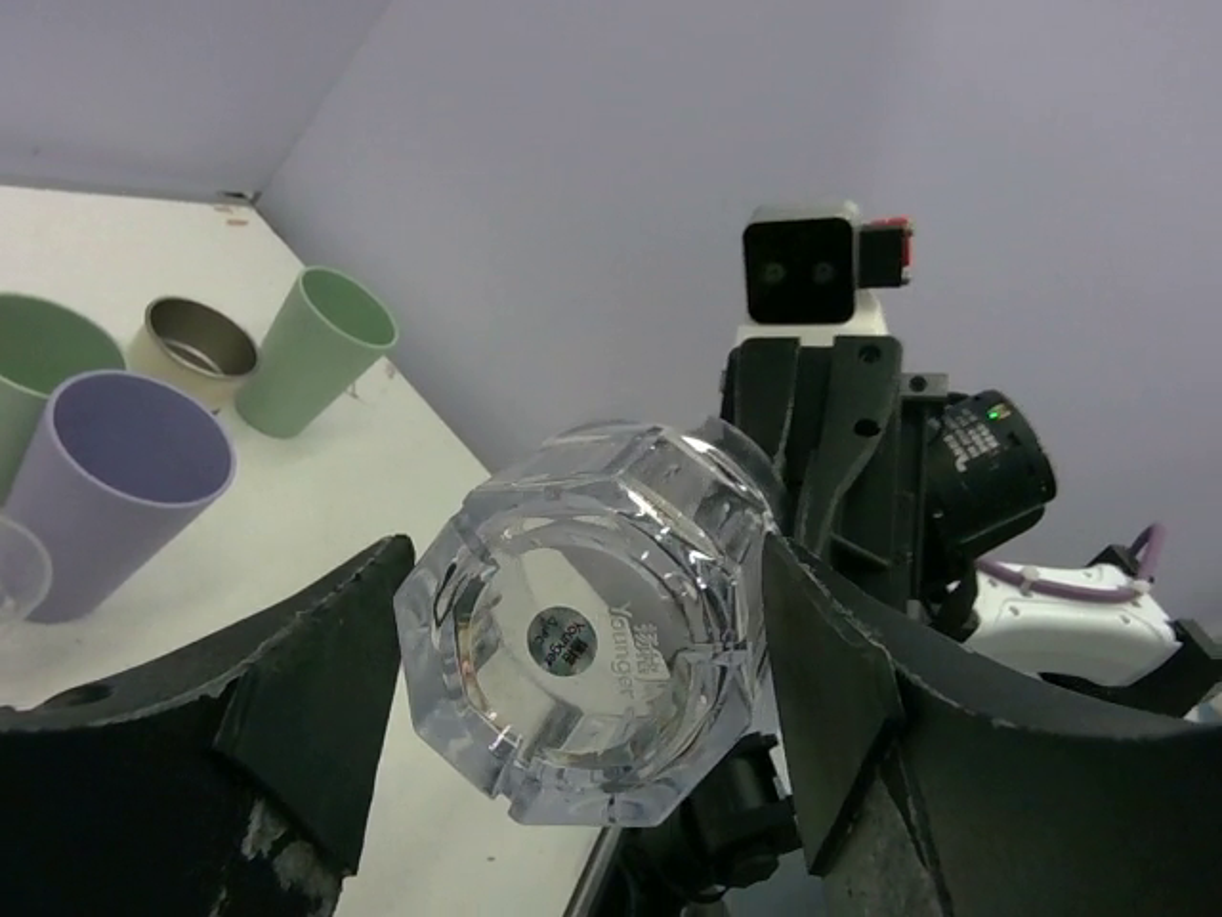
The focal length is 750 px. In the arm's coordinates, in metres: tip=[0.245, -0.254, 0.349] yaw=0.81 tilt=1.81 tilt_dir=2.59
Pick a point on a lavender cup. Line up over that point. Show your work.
Lavender cup: pixel (125, 459)
Where the gripper would land: (581, 587)
Gap right in the picture ≈ -0.128 m
Gap up in the picture ≈ 0.242 m
Picture right, in the arm's axes = (cos(yaw), sin(yaw)) = (cos(0.81), sin(0.81)) = (0.689, 0.724)
Picture up, in the arm's axes = (-sin(yaw), cos(yaw)) = (-0.724, 0.689)
Move = gap right × picture right + gap up × picture up = -0.128 × (0.689, 0.724) + 0.242 × (-0.724, 0.689) = (-0.263, 0.074) m
Goal = tip + move = (0.245, -0.254) + (-0.263, 0.074) = (-0.018, -0.180) m
Length of the move = √((-0.263)² + 0.074²) = 0.273 m
Lined up before the move (within 0.02 m)? 0.273 ≥ 0.02, so no
